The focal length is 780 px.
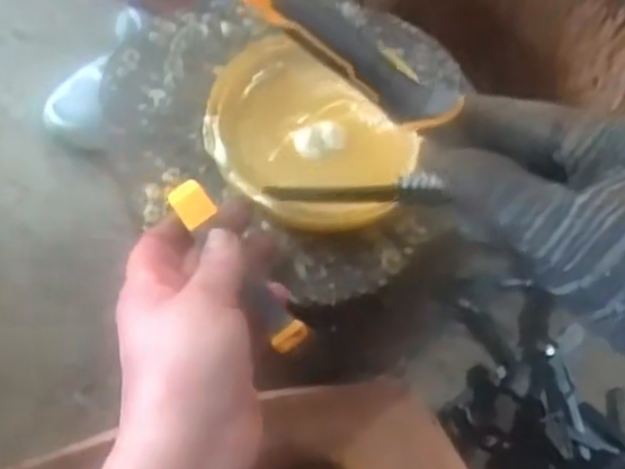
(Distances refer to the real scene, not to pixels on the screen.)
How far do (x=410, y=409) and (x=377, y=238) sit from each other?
134mm

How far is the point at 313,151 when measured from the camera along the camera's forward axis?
1.505ft

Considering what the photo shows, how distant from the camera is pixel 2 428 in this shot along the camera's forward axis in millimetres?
726

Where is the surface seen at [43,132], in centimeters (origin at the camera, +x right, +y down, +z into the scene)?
(-30.4, -11.5, 87.9)

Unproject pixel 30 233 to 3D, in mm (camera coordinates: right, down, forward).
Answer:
(-297, -1, 820)

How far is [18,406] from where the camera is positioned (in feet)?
2.421

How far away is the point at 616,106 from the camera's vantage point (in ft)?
2.344

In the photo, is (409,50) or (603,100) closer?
(409,50)

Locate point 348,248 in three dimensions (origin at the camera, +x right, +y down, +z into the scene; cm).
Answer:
(2.0, 0.8, 43.8)

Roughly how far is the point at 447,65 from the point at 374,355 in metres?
0.192

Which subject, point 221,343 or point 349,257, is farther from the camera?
point 349,257

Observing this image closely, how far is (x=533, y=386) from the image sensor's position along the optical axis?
71.5cm

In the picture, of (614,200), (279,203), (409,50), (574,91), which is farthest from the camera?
(574,91)

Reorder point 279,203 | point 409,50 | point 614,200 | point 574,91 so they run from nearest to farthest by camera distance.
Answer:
point 614,200, point 279,203, point 409,50, point 574,91

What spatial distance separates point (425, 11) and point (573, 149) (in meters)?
0.613

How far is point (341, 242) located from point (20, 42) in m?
0.663

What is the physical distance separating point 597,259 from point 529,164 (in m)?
0.051

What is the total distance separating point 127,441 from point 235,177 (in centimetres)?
17.7

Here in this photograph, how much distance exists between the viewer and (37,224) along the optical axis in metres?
0.826

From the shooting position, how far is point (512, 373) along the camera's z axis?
726 millimetres

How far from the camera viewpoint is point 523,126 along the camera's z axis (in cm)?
32.7

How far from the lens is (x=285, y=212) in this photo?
0.426 meters

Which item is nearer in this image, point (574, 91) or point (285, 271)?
point (285, 271)
